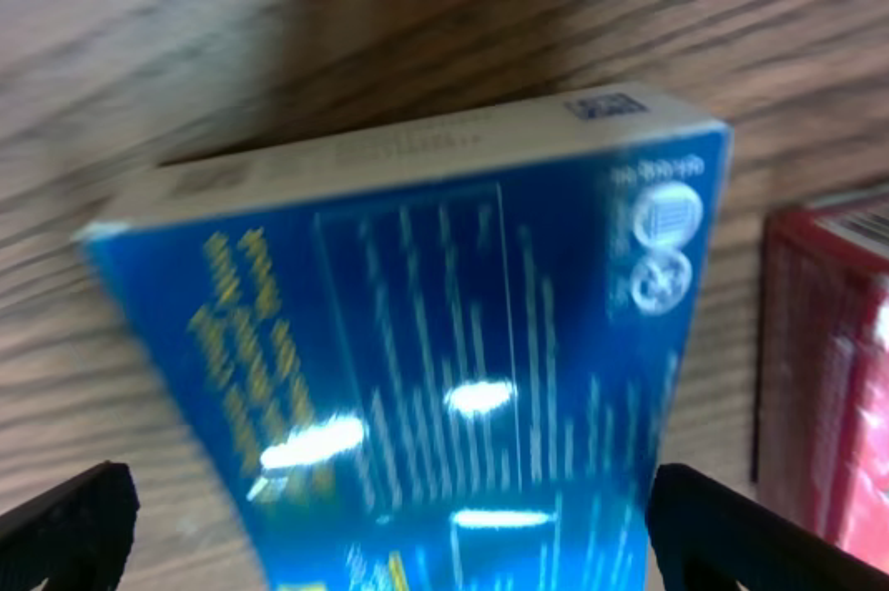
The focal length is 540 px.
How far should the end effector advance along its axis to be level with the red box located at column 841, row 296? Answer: 10mm ahead.
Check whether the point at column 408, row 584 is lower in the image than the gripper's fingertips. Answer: Yes.
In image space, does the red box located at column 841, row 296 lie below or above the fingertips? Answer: The red box located at column 841, row 296 appears above the fingertips in the picture.
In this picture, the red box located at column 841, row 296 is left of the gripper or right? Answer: Right for the red box located at column 841, row 296.
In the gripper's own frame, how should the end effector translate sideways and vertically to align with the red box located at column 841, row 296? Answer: You'd move 76mm right and 34mm up.
